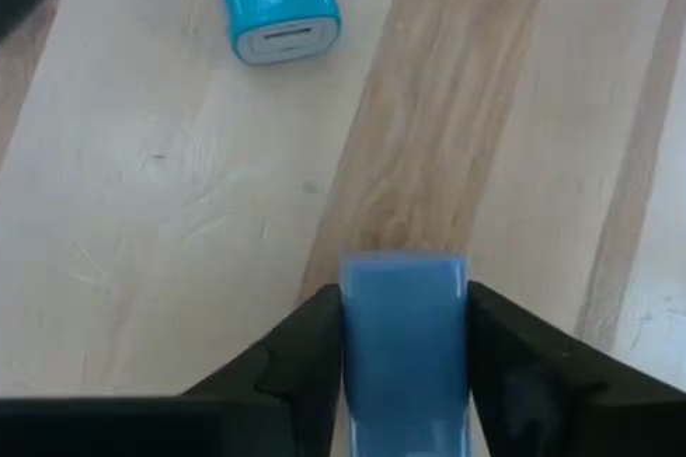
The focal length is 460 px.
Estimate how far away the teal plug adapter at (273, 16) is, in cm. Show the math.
Real size ≈ 2.7 cm
Edge pixels: (227, 16), (340, 16)
Size in pixels = 340 - 227 = 113 px
Distance = focal length · real size / size in pixels = 460 · 2.7 / 113 = 11.0 cm
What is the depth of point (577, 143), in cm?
14.9
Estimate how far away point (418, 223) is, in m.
0.140
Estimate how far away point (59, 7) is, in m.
0.124
